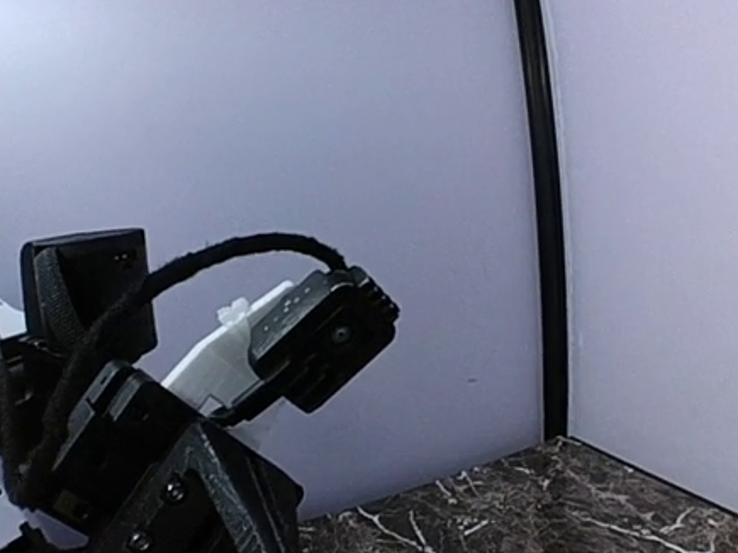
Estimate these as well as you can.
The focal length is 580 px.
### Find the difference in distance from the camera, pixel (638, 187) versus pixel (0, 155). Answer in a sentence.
Pixel (638, 187) sits 0.142 m further back.

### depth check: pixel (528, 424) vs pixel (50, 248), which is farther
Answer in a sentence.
Pixel (528, 424) is the farther one.

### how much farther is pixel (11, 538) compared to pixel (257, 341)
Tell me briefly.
Around 0.184 m deeper.

